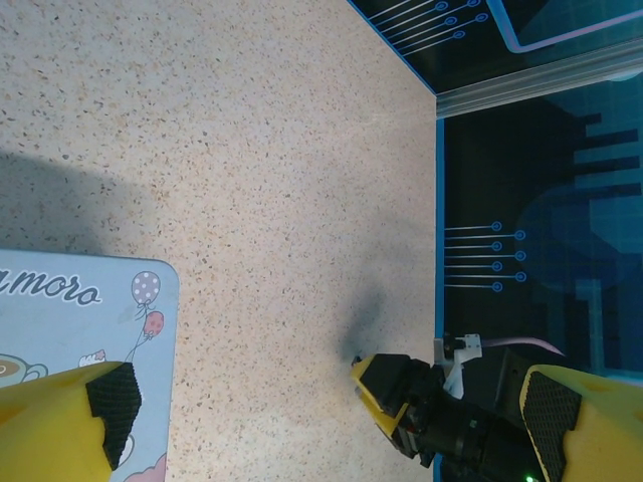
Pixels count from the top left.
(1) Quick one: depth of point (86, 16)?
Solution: 25cm
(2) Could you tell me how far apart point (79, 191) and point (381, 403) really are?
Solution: 32cm
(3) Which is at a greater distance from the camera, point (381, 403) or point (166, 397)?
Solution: point (381, 403)
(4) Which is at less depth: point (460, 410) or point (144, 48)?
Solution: point (144, 48)
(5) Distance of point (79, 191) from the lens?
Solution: 25cm
